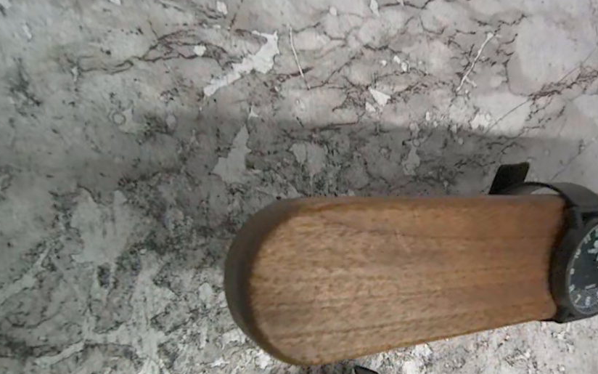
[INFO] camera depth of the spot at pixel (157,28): 23 centimetres.
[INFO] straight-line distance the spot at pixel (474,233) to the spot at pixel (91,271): 15 centimetres.
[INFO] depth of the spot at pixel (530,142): 31 centimetres.
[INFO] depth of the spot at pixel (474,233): 17 centimetres.
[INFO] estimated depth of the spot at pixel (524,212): 18 centimetres.
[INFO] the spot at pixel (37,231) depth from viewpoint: 19 centimetres.
